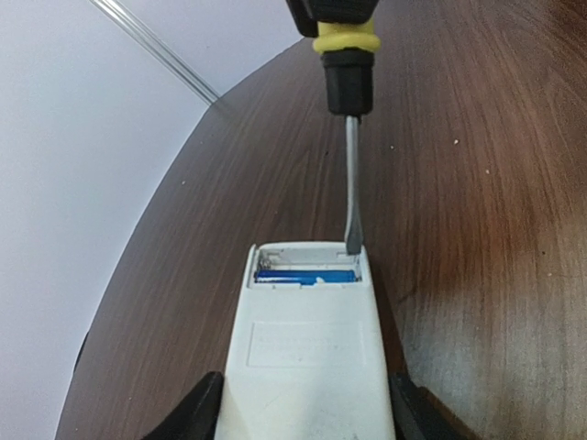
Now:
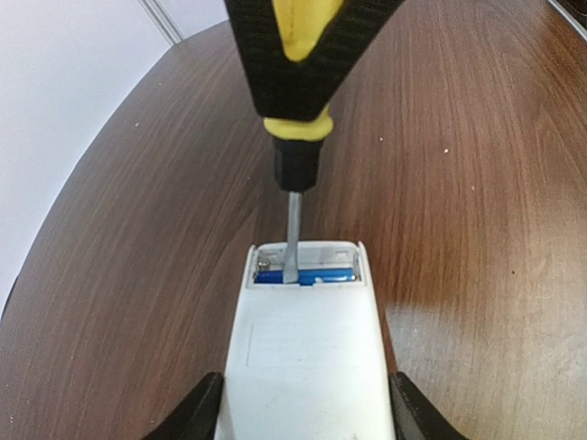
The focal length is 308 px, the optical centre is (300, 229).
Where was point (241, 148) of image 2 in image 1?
[269, 186]
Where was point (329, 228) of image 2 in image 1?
hidden
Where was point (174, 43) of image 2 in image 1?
[212, 102]
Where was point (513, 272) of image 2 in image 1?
[543, 253]
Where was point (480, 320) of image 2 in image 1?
[510, 315]
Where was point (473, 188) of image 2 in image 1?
[488, 171]
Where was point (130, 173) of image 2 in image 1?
[179, 227]
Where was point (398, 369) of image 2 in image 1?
[421, 383]
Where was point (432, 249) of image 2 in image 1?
[450, 246]
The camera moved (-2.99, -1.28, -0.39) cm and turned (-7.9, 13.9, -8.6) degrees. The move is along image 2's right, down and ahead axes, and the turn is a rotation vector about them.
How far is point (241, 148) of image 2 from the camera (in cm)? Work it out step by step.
Same point in image 1: (269, 186)
Lens distortion: small
With the camera's turn undone = (269, 186) rotated by (7.9, -13.9, 8.6) degrees = (199, 127)
Disparity in x = 199 - 241 = -42 px
Pixels from centre = 199 - 300 = -101 px
Depth = (focal length × move right - pixels from centre × move ahead) / disparity = (308 × (-2.99) - (-101) × (-0.39)) / (-42) = (-920.92 - 39.39) / (-42) = -960.31 / (-42) = 22.9 cm
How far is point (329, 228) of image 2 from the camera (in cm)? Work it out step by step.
Same point in image 1: hidden, so can't triangulate
Depth ≈ 16.5 cm
